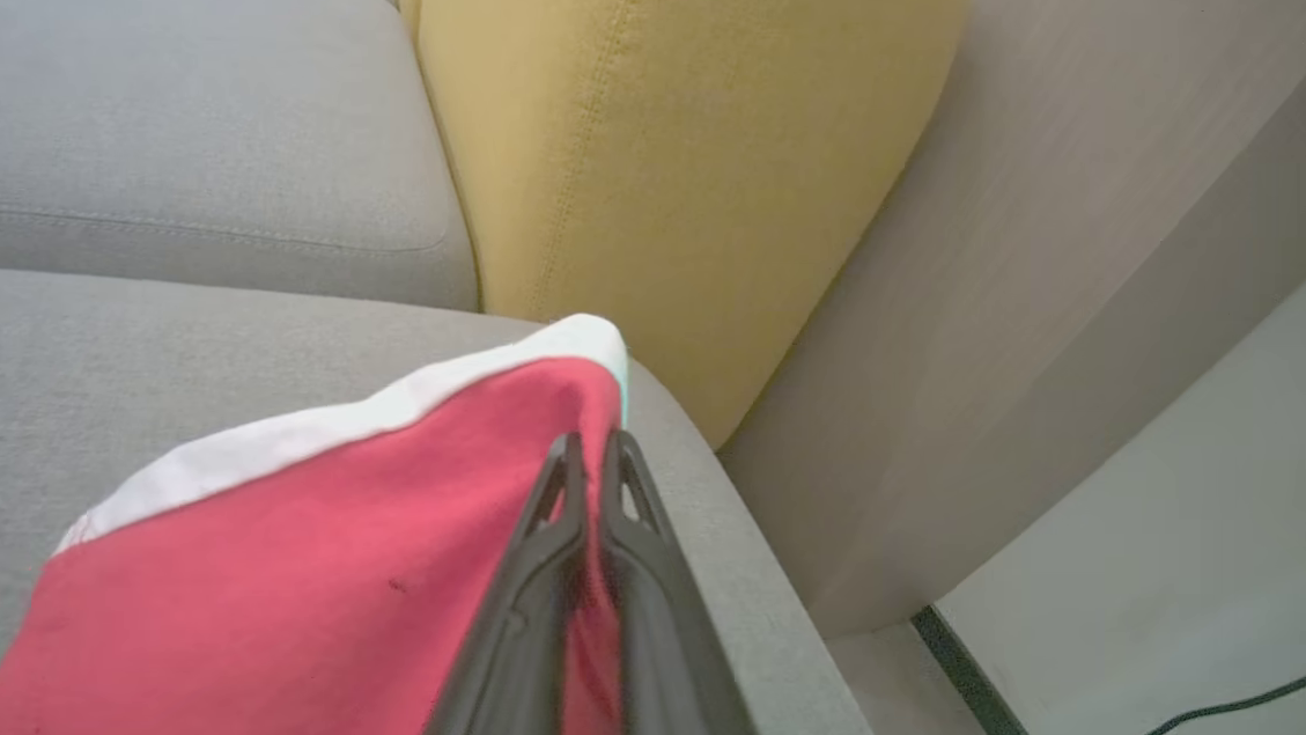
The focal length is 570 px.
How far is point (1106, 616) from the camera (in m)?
0.578
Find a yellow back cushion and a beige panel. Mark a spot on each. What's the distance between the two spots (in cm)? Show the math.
Yellow back cushion: at (680, 138), depth ≈ 39.6 cm
Beige panel: at (1062, 229), depth ≈ 39.6 cm
Offset in the image plane ≈ 28.0 cm
Depth offset = 39.6 - 39.6 = 0.0 cm
Distance = √(offset in the image plane² + depth offset²) = √(28.0² + 0.0²) = 28.0 cm
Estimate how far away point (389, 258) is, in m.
0.472
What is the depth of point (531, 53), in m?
0.438
